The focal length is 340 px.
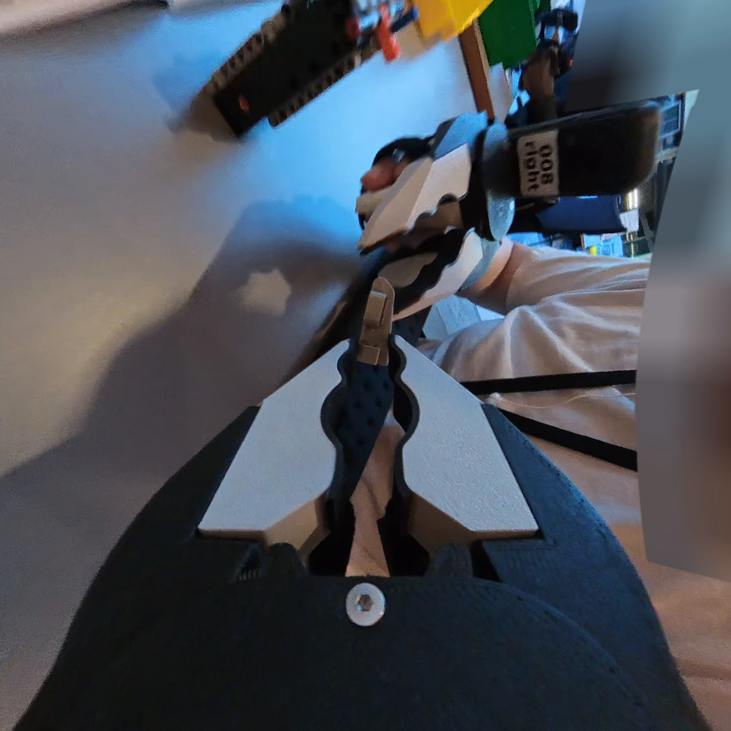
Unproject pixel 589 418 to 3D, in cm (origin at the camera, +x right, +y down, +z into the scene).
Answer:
(19.7, 4.8, 28.6)

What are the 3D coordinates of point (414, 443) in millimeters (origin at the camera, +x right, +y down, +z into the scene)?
(12, 20, 82)

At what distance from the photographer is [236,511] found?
0.222 ft

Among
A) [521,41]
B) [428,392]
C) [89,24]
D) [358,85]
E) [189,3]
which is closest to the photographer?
[428,392]

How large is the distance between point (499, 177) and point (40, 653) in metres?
0.34

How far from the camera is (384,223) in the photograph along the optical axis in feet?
0.54

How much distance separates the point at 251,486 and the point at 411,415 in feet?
0.15

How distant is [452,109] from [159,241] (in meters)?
0.64

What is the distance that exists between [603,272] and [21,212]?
46.9 cm

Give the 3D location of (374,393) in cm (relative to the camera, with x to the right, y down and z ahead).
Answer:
(0.9, 2.6, 30.3)

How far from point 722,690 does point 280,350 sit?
0.35m

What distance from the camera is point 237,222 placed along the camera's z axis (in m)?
0.23

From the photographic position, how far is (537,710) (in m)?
0.04

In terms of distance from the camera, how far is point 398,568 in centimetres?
29.6

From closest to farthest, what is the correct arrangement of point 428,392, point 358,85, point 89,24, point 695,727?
point 695,727
point 428,392
point 89,24
point 358,85

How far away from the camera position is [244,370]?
0.732ft

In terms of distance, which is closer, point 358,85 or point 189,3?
point 189,3

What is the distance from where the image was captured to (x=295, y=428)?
8.8 centimetres

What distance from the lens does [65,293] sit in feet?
0.51

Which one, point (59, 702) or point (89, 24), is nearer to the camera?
point (59, 702)

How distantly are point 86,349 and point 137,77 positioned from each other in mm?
152

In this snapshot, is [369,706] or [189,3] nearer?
[369,706]

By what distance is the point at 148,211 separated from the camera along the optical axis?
0.19m
